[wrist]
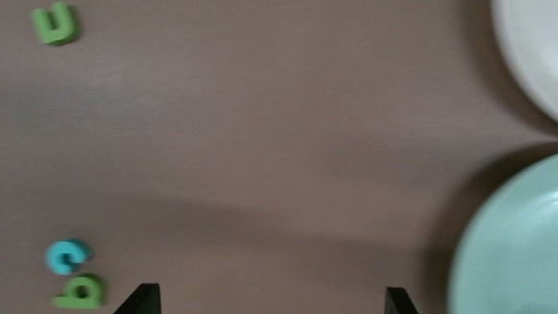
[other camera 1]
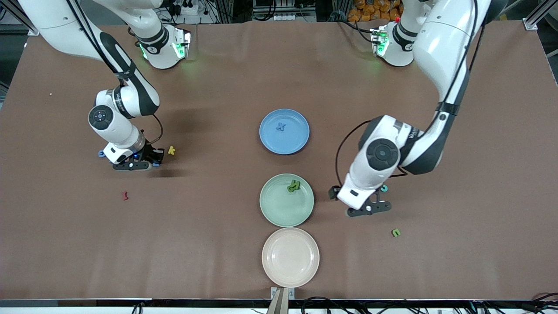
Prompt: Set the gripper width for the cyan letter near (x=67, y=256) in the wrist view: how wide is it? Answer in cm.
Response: About 3 cm, judging by the image.

